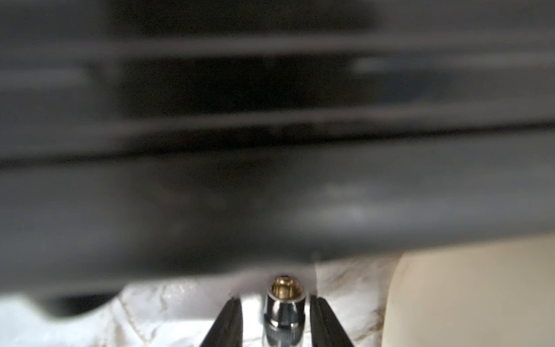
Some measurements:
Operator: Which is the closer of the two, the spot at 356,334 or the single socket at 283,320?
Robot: The single socket at 283,320, it seems.
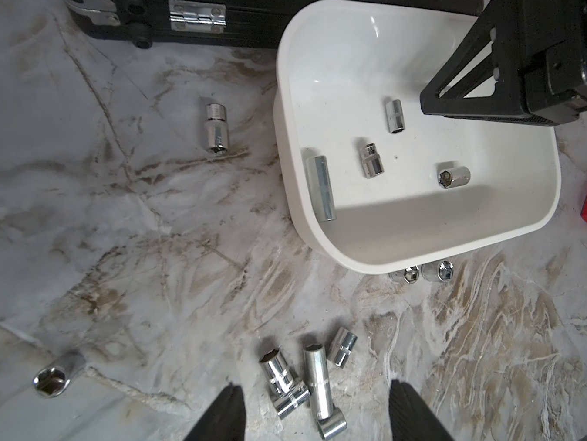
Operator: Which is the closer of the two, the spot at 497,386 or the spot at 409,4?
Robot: The spot at 409,4, it seems.
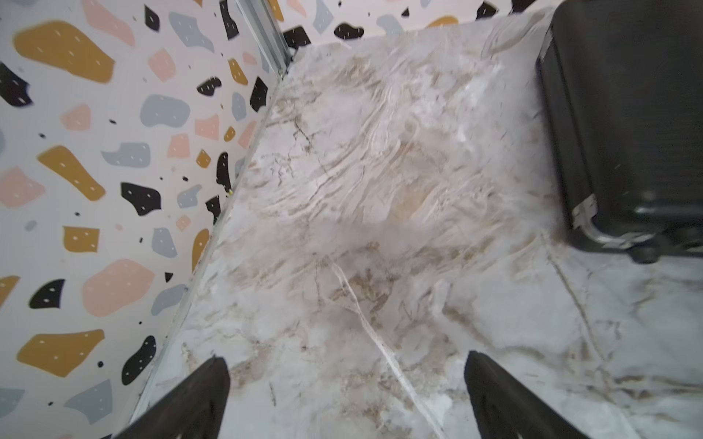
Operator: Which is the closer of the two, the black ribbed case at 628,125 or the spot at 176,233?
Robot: The black ribbed case at 628,125, it seems.
